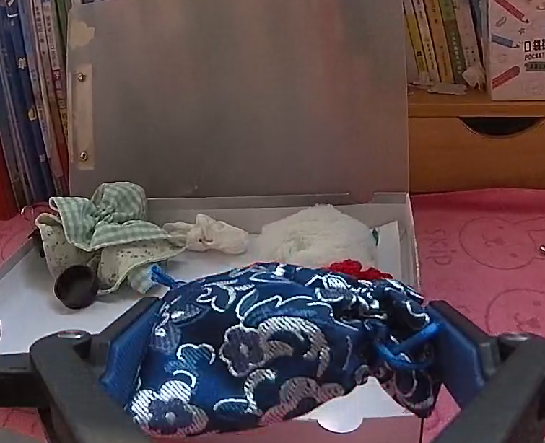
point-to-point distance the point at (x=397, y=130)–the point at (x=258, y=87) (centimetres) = 12.2
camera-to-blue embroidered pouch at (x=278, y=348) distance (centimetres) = 11.5
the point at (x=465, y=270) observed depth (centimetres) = 37.6
